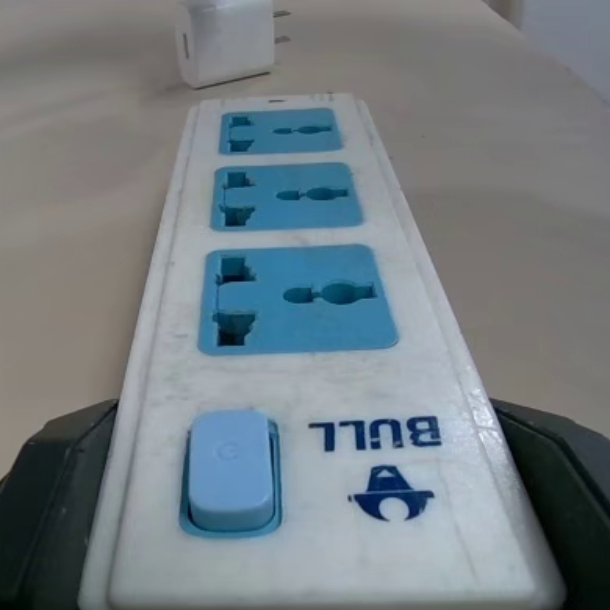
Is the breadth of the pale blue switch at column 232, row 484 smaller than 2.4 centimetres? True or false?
True.
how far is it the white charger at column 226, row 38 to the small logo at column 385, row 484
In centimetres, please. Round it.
26 centimetres.
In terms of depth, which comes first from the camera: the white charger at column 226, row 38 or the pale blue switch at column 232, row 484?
The pale blue switch.
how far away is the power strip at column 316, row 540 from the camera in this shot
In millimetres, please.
71 millimetres.
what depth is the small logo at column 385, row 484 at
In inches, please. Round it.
3 inches.
